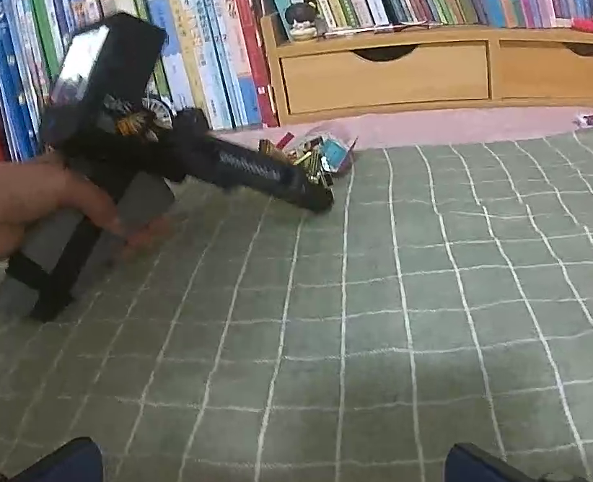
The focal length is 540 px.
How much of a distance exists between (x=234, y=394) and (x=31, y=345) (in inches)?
5.44

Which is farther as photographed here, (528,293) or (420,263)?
(420,263)

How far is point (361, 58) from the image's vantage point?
22.73 inches

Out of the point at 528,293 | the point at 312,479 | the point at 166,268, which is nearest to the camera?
the point at 312,479

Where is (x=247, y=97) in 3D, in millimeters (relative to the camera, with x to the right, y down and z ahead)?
(-59, -177, 638)

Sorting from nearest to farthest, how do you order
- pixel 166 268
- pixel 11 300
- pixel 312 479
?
1. pixel 312 479
2. pixel 11 300
3. pixel 166 268

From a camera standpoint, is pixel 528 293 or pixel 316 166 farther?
pixel 316 166

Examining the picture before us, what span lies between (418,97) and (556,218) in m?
0.313

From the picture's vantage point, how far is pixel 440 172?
398 millimetres

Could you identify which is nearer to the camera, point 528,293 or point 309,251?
point 528,293

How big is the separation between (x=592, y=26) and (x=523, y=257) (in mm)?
412

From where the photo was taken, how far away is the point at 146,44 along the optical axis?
268 mm

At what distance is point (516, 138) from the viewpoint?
45.2 cm

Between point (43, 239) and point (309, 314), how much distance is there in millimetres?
159

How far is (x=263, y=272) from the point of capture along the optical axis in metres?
0.308

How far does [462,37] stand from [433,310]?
1.367 ft

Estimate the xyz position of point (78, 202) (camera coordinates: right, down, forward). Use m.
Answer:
(-0.122, -0.024, 0.284)

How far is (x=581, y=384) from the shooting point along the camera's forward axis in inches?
7.43

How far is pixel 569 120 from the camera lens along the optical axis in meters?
0.490

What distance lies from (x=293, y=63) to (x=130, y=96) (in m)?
0.353

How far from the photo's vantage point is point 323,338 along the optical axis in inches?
9.66

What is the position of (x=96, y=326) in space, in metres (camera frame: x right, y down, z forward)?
(-0.112, 0.046, 0.283)

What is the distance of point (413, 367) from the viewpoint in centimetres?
21.6
